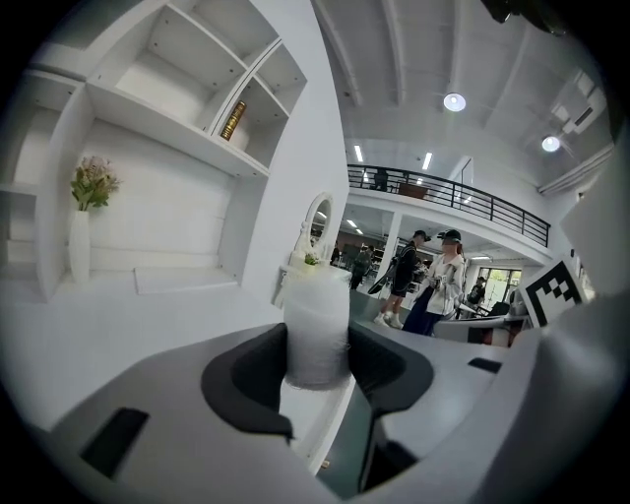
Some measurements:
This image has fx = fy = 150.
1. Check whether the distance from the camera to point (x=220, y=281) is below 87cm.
Yep.
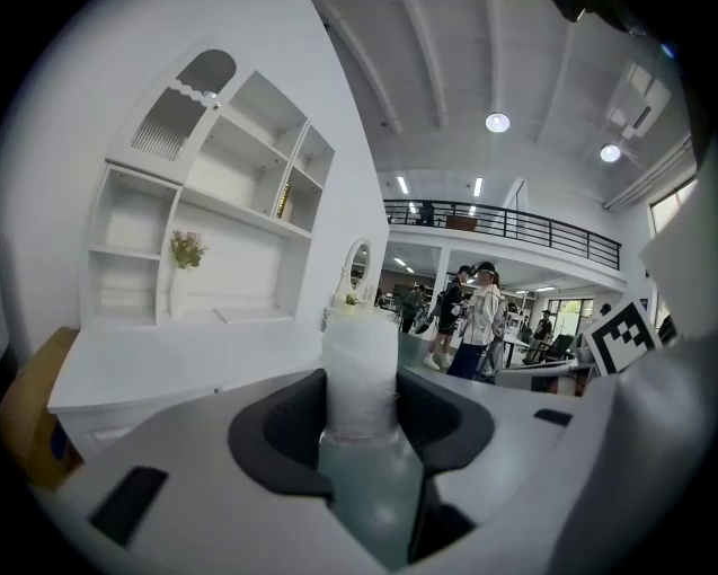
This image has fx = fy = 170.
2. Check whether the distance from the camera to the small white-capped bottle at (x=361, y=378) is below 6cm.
Nope.
